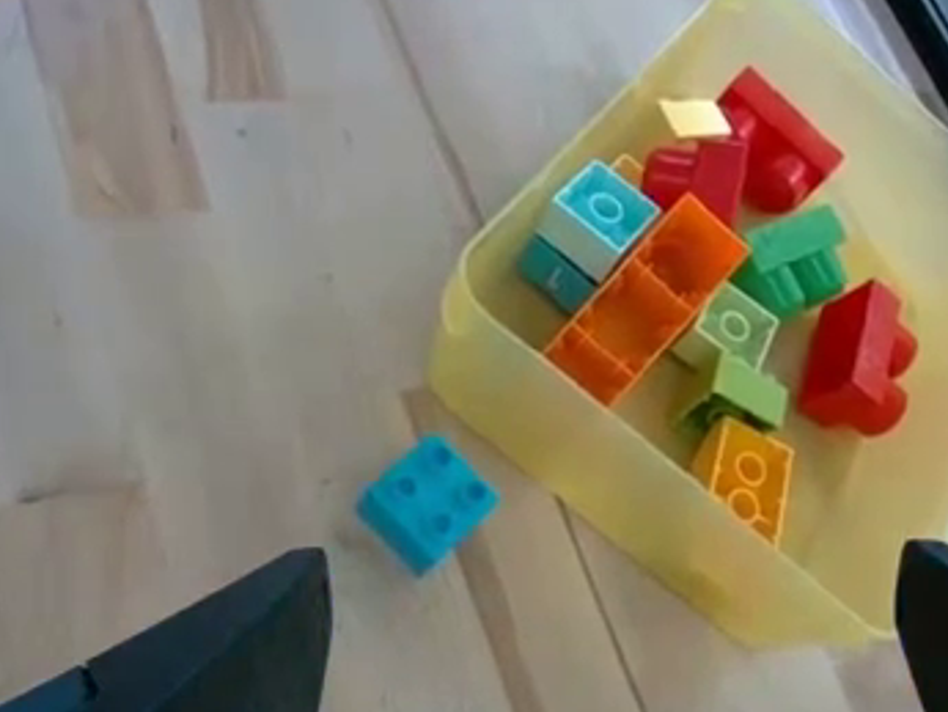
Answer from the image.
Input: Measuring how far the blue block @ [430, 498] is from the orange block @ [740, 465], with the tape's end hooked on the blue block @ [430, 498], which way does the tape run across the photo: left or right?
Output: right
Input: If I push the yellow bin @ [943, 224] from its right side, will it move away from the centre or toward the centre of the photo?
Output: toward the centre
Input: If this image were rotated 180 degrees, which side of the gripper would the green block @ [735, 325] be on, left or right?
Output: left
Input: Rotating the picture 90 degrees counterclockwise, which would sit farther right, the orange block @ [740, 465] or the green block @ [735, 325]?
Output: the orange block
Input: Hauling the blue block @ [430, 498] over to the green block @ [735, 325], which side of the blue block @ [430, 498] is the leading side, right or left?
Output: right
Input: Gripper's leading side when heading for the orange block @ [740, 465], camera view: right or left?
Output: right
